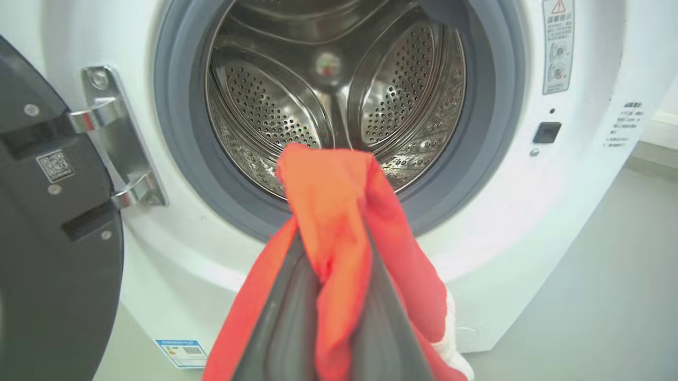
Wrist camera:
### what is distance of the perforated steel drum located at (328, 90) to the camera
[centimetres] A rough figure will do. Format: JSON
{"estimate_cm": 62}

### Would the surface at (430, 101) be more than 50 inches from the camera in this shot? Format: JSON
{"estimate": false}

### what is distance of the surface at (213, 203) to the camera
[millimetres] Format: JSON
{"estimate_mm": 290}

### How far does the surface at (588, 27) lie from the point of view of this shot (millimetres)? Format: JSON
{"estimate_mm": 205}

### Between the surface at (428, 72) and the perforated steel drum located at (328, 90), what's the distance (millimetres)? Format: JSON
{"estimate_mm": 245}

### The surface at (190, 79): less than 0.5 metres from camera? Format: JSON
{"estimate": true}

